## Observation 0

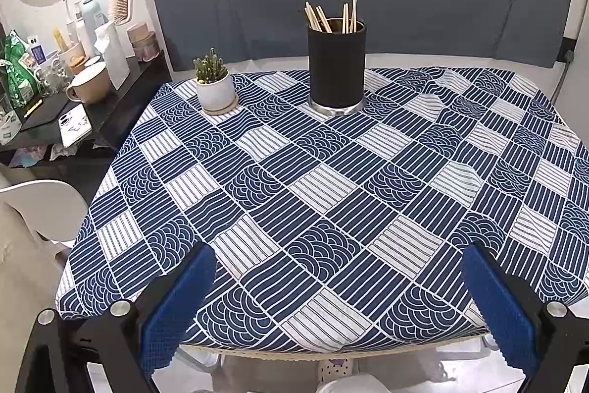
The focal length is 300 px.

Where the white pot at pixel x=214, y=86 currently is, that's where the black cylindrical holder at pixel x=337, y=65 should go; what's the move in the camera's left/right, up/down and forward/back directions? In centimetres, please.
Left by 23.4 cm, down by 2.4 cm, forward by 2.8 cm.
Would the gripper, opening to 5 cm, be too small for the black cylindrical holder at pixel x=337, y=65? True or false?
True.
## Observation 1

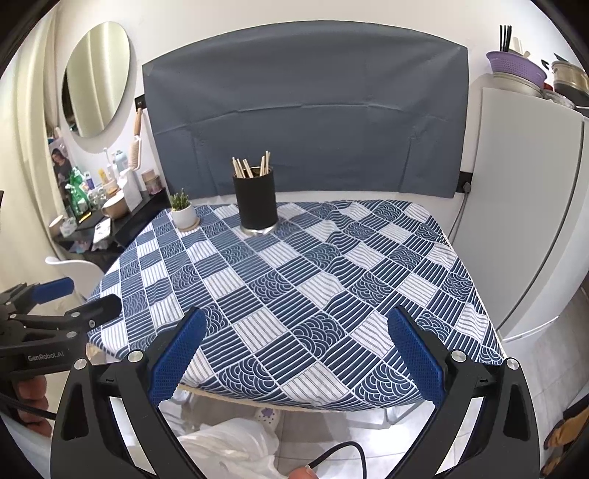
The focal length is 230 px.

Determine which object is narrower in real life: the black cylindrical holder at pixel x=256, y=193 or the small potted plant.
The small potted plant.
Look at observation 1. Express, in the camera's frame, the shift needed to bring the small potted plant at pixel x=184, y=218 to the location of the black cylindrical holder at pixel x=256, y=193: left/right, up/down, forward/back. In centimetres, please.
Right by 24.1 cm, up by 4.7 cm, back by 8.6 cm.
